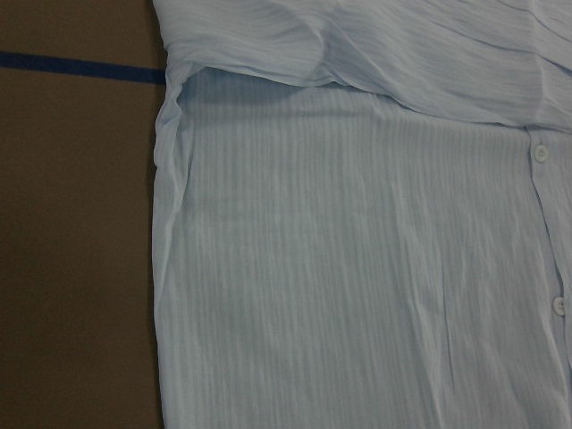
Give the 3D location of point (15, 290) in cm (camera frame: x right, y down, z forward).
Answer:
(-13.5, 3.6, 20.6)

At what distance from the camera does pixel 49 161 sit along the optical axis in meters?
0.224

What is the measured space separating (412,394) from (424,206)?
115mm

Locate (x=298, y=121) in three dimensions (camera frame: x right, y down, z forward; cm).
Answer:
(0.8, -6.1, 26.4)

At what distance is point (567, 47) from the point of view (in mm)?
341

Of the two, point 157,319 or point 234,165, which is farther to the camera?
point 234,165

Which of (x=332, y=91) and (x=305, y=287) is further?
(x=332, y=91)

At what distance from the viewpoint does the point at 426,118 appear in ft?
0.946

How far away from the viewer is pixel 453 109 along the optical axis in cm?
29.6

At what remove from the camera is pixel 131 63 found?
24.9 centimetres

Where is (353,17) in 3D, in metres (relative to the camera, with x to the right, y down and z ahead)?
(0.047, -0.140, 0.292)

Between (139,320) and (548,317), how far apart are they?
255 millimetres

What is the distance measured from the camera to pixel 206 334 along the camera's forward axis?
222mm

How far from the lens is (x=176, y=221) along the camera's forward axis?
0.758 ft

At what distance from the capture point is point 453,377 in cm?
24.7

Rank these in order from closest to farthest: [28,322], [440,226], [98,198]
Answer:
[28,322] < [98,198] < [440,226]

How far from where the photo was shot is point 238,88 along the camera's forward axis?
25.9cm

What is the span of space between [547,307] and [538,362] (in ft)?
0.123

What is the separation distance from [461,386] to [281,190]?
0.158 metres

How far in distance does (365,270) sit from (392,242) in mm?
26

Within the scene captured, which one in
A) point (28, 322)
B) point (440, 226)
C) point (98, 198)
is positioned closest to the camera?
point (28, 322)

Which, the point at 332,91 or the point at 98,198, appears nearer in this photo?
the point at 98,198

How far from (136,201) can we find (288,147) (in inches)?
3.74
